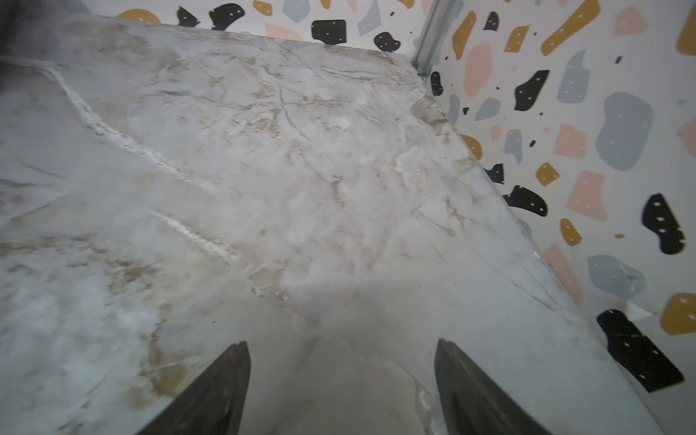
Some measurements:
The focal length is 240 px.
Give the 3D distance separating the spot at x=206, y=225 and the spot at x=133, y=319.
6.1 centimetres

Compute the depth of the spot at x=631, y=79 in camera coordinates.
20.0 centimetres

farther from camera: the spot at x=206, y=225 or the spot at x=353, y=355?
The spot at x=206, y=225

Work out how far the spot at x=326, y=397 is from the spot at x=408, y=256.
10.0 centimetres

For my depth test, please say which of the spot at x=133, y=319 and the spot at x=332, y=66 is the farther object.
The spot at x=332, y=66

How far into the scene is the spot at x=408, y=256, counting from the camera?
18.2 centimetres

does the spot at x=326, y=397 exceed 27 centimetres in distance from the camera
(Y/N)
N

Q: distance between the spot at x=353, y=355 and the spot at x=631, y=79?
29.8 centimetres

